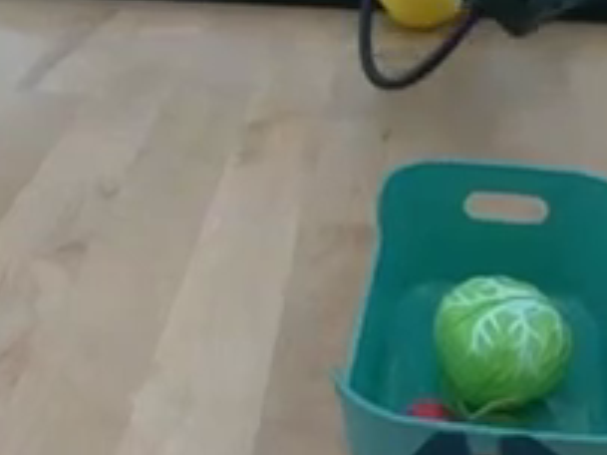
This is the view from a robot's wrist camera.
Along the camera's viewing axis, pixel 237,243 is 44.4 cm out.
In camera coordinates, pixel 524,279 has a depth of 40.0 cm.
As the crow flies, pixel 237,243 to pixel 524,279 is 13.0 cm.
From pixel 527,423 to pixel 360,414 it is 8.2 cm.
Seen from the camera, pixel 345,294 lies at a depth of 40.8 cm.
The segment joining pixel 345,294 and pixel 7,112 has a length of 25.1 cm.
